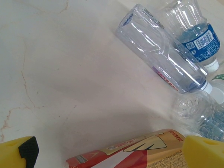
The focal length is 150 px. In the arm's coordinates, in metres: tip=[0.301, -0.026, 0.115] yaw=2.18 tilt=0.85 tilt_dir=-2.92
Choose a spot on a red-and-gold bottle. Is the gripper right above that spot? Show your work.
Red-and-gold bottle: pixel (129, 158)
Going straight down, the gripper lands at: (78, 140)
Gap right in the picture: about 0.037 m
Gap up in the picture: about -0.016 m
Picture right, in the arm's axes = (cos(yaw), sin(yaw)) = (cos(2.18), sin(2.18)) = (-0.572, 0.820)
Picture up, in the arm's axes = (-sin(yaw), cos(yaw)) = (-0.820, -0.572)
Move = gap right * picture right + gap up * picture up = 0.037 * (-0.572, 0.820) + (-0.016) * (-0.820, -0.572) = (-0.008, 0.039) m
New position = tip + move = (0.301, -0.026) + (-0.008, 0.039) = (0.293, 0.013) m
Length of the move = sqrt((-0.008)^2 + 0.039^2) = 0.040 m
Lined up (within 0.02 m)? 0.040 >= 0.02, so no
